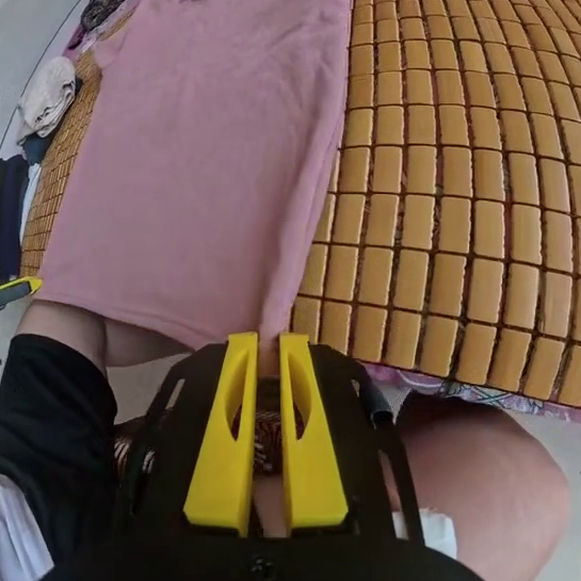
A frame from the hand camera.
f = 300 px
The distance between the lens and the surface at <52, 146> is 532 millimetres.
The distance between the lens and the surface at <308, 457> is 65 millimetres.
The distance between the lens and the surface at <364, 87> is 213 millimetres.
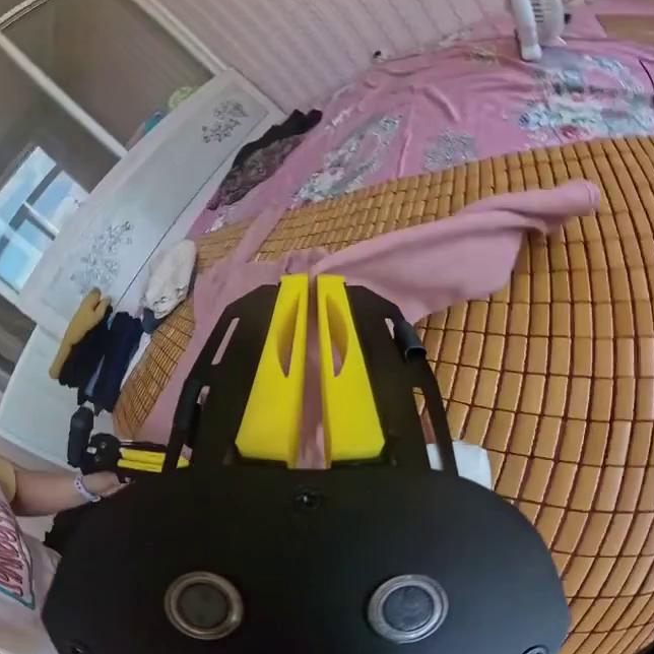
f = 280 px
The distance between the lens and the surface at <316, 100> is 1216 millimetres.
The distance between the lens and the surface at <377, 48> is 911 millimetres.
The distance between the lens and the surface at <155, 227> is 1144 millimetres.
